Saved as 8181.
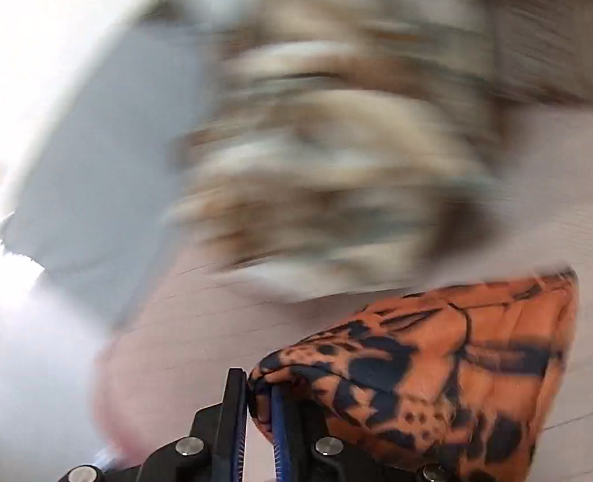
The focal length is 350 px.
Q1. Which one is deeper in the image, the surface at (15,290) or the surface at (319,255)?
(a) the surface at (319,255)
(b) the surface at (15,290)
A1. b

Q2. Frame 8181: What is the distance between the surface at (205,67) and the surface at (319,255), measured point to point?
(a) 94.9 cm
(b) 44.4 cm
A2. b

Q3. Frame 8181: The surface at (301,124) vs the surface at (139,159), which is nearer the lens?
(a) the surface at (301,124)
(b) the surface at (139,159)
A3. a

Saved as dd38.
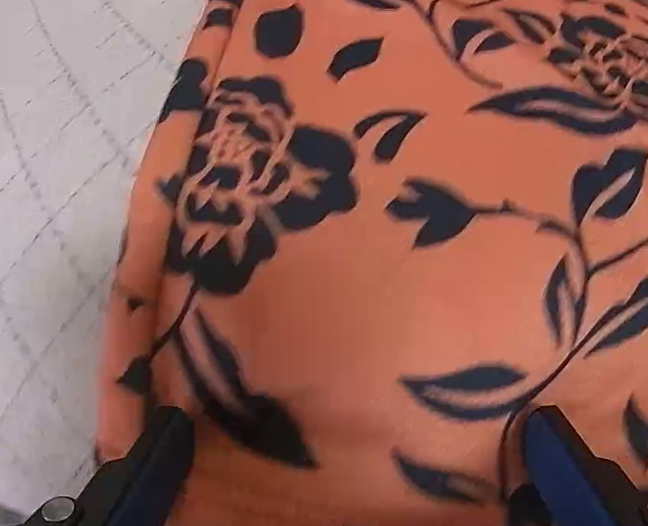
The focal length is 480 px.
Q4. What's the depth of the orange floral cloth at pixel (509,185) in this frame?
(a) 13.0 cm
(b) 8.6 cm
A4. a

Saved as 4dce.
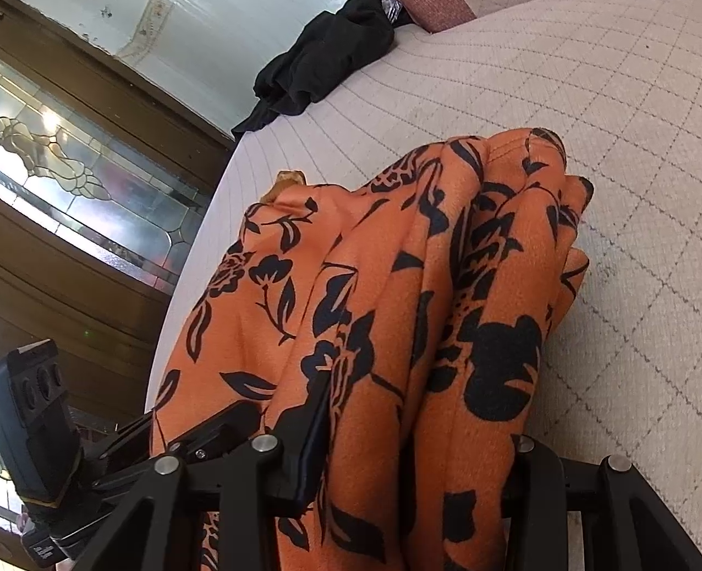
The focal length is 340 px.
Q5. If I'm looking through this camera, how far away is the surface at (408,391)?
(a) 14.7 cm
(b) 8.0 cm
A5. b

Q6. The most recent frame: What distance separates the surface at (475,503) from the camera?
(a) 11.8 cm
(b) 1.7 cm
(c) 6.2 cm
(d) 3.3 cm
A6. c

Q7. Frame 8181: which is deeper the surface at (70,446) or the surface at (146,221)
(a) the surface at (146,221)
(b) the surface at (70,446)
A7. b

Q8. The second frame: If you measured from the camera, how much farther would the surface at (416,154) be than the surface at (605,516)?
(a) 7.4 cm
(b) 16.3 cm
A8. a

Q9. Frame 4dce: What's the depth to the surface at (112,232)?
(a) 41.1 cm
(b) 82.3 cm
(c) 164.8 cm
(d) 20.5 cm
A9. b

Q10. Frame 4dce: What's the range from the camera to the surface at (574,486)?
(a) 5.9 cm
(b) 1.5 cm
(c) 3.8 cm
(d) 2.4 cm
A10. a

